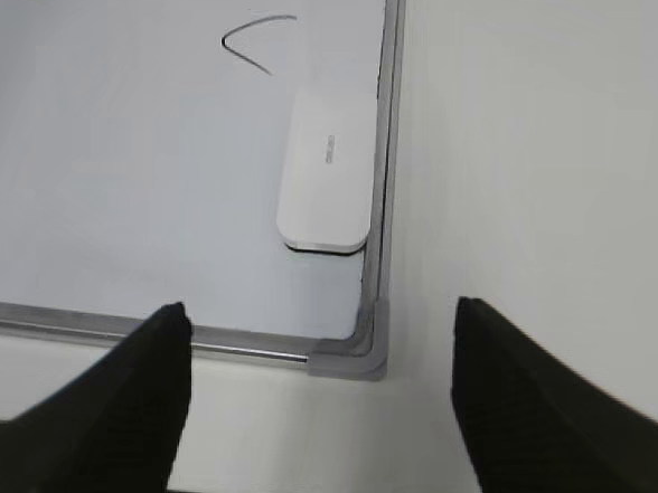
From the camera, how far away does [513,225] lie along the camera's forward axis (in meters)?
0.39

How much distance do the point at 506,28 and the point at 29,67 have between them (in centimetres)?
41.6

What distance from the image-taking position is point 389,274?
0.37 metres

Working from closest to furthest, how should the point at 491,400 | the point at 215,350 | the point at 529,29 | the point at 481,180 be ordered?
1. the point at 491,400
2. the point at 215,350
3. the point at 481,180
4. the point at 529,29

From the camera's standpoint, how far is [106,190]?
1.301ft

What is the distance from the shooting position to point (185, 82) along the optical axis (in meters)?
0.45

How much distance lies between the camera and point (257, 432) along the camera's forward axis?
32.5 centimetres

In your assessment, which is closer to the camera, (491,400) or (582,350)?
(491,400)

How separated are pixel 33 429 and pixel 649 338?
1.215ft

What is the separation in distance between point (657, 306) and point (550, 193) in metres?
0.10

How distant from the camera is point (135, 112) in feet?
1.42

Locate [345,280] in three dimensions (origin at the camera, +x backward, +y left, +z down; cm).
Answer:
(-35.9, -1.1, 2.2)

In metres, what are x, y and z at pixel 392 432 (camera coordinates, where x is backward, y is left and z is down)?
(-0.325, -0.037, 0.107)

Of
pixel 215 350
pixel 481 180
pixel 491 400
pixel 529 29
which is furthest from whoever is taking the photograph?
pixel 529 29

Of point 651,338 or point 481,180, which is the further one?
point 481,180

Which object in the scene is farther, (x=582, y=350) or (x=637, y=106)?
(x=637, y=106)

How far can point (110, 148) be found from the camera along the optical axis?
416 mm

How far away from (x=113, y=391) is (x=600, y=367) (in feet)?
1.09

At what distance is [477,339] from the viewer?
103 millimetres

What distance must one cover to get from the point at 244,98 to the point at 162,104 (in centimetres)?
6.6

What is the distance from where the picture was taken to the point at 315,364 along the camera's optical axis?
0.33m

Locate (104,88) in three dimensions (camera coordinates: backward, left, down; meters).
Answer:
(-0.447, 0.184, -0.130)

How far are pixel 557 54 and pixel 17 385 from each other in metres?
0.48
